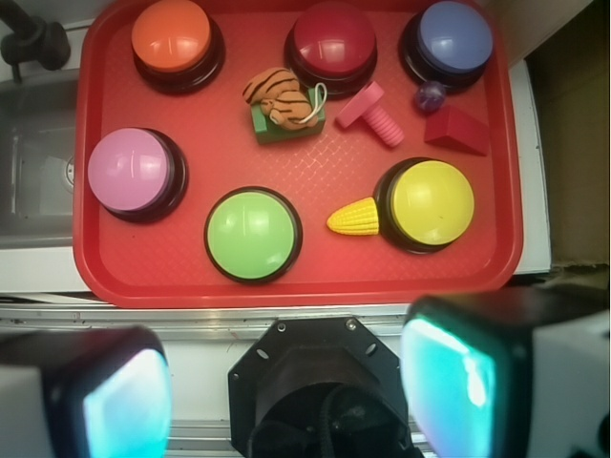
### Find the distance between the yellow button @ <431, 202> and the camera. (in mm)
257

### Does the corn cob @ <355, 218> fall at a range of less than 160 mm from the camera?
No

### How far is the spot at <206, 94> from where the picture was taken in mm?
293

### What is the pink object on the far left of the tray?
A domed push button

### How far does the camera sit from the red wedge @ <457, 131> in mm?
281

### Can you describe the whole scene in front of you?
I'm looking down at a red tray holding several colourful domed buttons with black bases, along with small toys such as a tiger-striped figure, a pink bolt and a corn cob. The tray sits beside a grey sink. My gripper is visible at the bottom of the view, with a bluish-green glow on its fingers.

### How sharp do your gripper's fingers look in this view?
Blurry and out of focus

